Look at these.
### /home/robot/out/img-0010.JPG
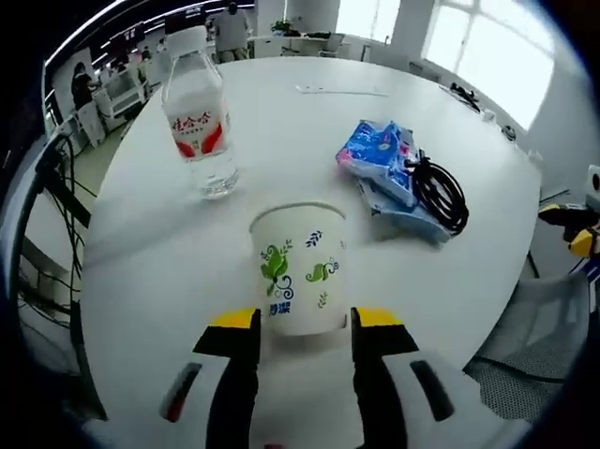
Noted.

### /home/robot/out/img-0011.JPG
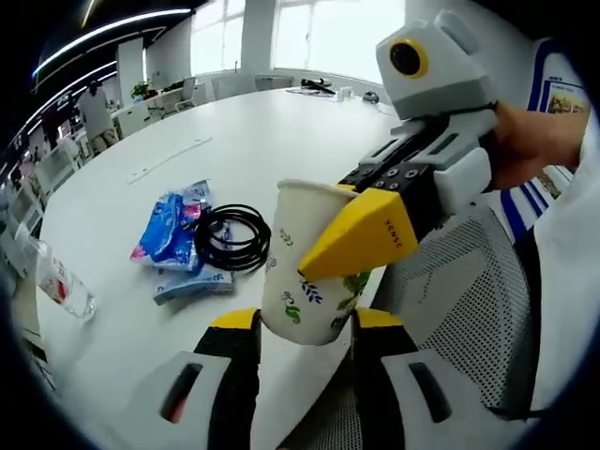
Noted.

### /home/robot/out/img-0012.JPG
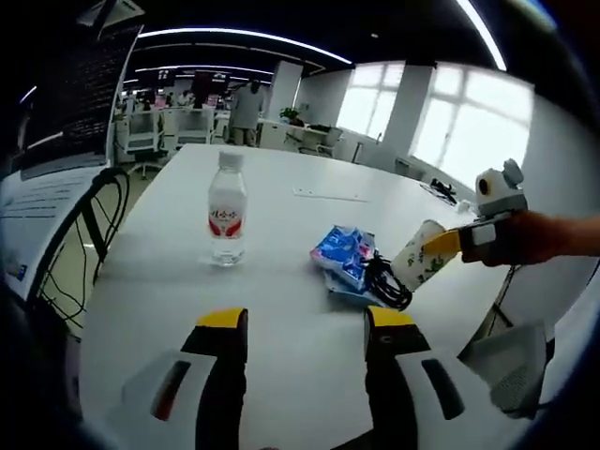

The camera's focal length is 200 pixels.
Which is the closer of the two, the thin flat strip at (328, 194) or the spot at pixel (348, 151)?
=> The thin flat strip at (328, 194) is closer.
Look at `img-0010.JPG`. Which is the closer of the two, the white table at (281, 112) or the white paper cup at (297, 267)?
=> the white paper cup
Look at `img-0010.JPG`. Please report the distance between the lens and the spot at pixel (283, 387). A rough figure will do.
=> Close to 12 centimeters.
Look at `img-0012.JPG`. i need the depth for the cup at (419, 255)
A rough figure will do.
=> Its depth is about 21 centimeters.
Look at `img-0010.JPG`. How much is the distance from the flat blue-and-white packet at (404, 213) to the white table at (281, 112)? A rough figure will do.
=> 29 centimeters
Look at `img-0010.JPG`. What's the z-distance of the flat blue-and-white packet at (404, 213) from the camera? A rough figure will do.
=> 18 centimeters or so.
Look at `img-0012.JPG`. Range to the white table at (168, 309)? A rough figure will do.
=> It's 20 centimeters away.
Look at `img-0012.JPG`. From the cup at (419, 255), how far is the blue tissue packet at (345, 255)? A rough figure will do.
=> Around 16 centimeters, point to point.
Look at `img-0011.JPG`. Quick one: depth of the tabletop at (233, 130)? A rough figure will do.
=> About 57 centimeters.
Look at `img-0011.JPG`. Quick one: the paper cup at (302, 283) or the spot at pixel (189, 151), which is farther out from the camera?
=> The spot at pixel (189, 151), I'd say.
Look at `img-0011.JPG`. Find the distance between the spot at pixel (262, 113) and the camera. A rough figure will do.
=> Somewhere near 72 centimeters.
